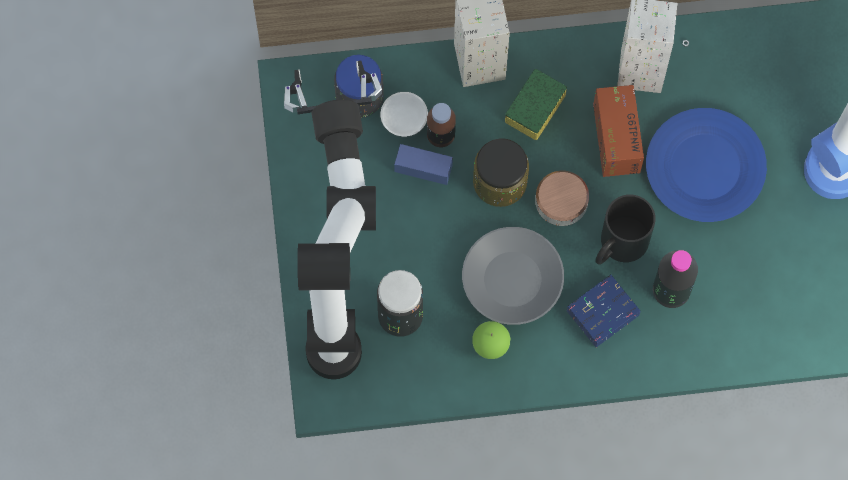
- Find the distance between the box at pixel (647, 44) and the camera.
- About 405cm from the camera.
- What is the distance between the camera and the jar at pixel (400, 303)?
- Looks like 399cm.
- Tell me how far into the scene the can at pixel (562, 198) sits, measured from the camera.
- It's about 415cm away.
